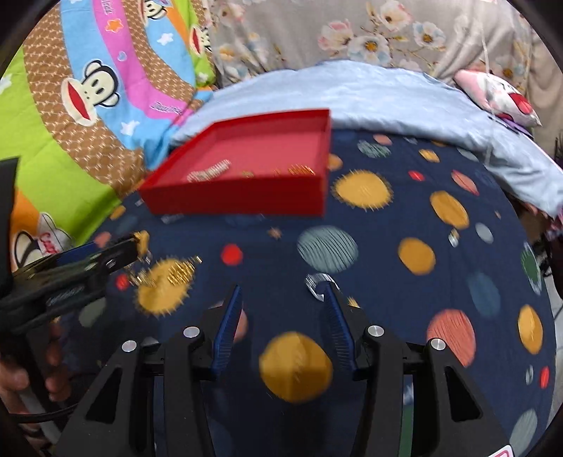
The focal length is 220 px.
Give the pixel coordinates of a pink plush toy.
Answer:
[500,95]

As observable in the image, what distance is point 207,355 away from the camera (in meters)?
0.067

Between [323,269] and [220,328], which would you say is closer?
[220,328]

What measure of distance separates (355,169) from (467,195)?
0.534ft

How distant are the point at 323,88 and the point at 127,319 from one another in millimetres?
716

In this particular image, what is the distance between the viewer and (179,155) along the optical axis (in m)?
0.316

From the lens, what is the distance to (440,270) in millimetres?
149

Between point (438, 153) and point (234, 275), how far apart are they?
1.217ft

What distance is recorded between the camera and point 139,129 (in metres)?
0.425

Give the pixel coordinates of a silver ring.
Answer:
(315,281)

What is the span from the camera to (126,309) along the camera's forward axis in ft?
0.559

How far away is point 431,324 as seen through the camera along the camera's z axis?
12.2 cm

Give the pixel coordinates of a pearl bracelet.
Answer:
(209,171)

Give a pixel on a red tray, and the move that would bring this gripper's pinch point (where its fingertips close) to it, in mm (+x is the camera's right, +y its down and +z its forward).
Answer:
(239, 200), offset (-45, -73, 90)

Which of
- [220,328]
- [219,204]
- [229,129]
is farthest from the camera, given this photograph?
[229,129]

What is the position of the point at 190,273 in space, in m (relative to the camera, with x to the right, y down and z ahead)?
(-0.087, 0.035, 0.193)

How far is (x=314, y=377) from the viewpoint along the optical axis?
0.118 meters

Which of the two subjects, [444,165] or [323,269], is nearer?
[323,269]

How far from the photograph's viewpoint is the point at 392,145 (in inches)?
12.11

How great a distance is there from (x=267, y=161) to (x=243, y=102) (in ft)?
1.118

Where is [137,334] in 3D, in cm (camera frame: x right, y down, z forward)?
(-13.2, 8.9, 15.2)
